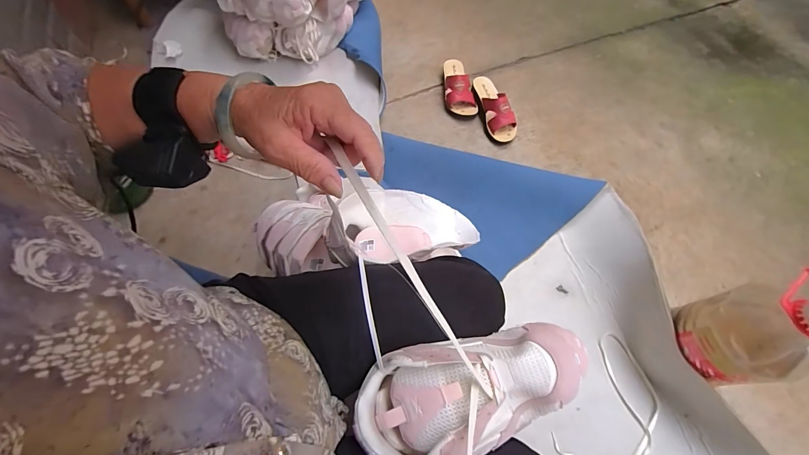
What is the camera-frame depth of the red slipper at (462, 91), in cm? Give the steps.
Edge pixels: (449, 59), (466, 117)
Physical span parallel to the image plane ~ 18.4 cm
Span in the image = sqrt((466 - 449)**2 + (117 - 59)**2) = 60 px
Focal length ~ 360 px
Depth = focal length * physical span / span in the image = 360 * 18.4 / 60 = 110.4 cm
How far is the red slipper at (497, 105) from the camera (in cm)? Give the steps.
Edge pixels: (487, 77), (506, 143)
Physical span parallel to the image plane ~ 20.3 cm
Span in the image = sqrt((506 - 487)**2 + (143 - 77)**2) = 69 px
Depth = focal length * physical span / span in the image = 360 * 20.3 / 69 = 105.9 cm
